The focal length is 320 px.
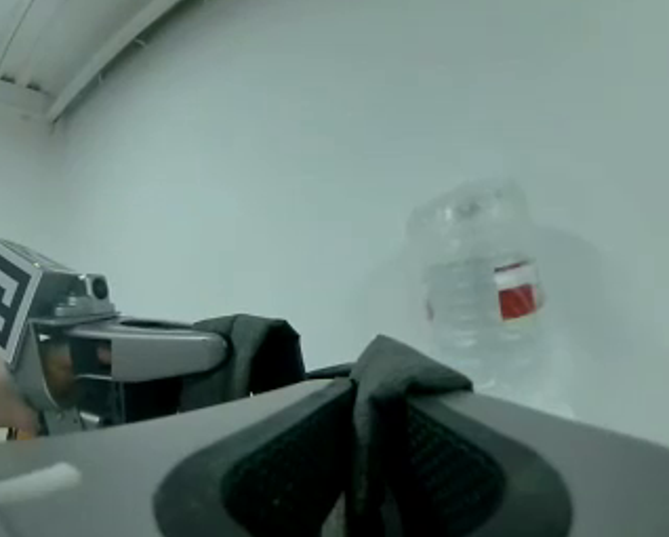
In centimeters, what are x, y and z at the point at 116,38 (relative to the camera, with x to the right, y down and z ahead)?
(-133.9, -129.4, 141.1)

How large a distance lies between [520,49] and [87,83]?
2637mm

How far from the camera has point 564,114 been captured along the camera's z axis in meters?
0.648

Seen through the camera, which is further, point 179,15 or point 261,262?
point 179,15

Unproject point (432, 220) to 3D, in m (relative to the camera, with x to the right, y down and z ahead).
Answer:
(0.190, -0.092, 0.591)

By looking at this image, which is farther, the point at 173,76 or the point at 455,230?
the point at 173,76

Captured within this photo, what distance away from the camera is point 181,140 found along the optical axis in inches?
52.79

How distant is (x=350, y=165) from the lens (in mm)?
953

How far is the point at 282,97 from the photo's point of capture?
3.486 ft

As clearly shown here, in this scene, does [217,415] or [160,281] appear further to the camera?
[160,281]

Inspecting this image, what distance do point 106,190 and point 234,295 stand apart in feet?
4.173

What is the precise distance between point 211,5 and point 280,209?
1.237m

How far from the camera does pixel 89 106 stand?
192.1 centimetres

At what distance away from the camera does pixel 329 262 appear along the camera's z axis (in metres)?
1.007

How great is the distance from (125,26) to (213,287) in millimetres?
1603

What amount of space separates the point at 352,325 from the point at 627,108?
3.310ft

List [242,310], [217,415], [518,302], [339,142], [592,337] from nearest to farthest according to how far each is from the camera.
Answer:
[217,415]
[518,302]
[592,337]
[339,142]
[242,310]

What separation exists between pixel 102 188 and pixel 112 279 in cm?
58.2

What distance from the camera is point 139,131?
152.9 centimetres

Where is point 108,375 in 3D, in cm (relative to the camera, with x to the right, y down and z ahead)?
(-14.7, 7.3, 18.6)

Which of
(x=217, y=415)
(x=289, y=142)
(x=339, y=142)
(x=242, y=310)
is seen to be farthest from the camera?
(x=242, y=310)

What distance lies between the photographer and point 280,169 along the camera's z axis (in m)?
1.078

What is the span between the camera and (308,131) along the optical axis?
3.340 ft
